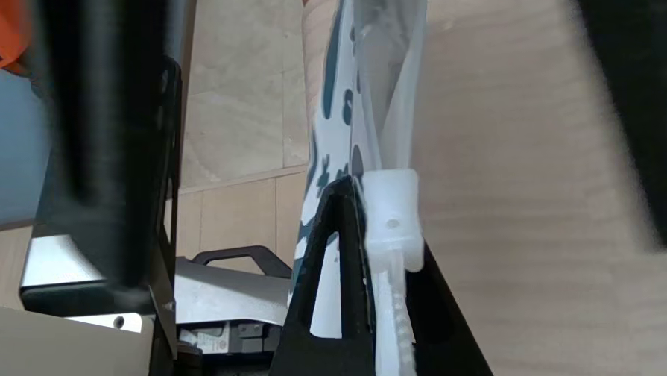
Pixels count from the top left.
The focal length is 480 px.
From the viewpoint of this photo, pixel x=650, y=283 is 189 mm away.
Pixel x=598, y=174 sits 214 mm from the camera.
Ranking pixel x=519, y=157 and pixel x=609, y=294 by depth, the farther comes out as pixel x=519, y=157.
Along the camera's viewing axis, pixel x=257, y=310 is 802 mm out.
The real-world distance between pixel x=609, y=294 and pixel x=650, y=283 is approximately 16 mm.
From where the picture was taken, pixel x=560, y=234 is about 206 mm away.
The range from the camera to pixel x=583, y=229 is 205 mm.
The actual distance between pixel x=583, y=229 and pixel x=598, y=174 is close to 28 mm.
